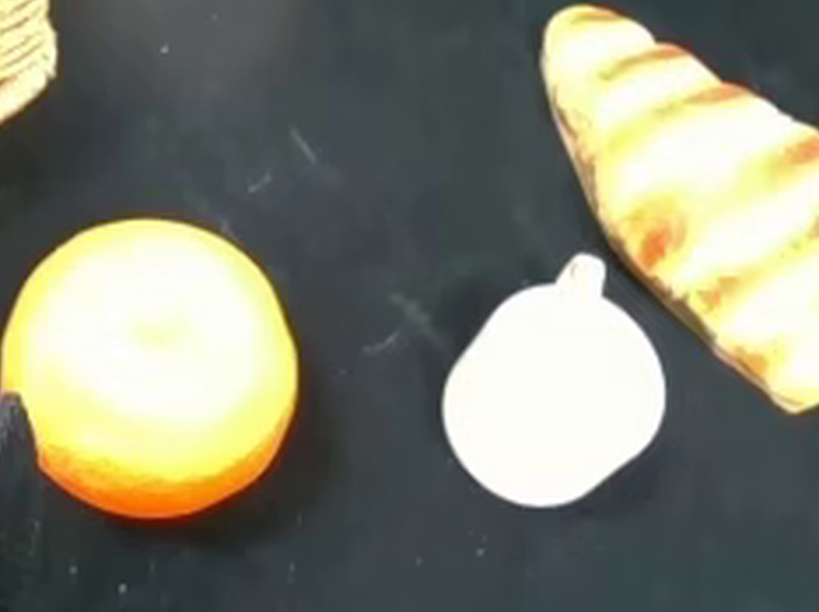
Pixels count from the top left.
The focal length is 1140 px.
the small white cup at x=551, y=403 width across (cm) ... 6.1
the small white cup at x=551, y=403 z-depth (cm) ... 30.6
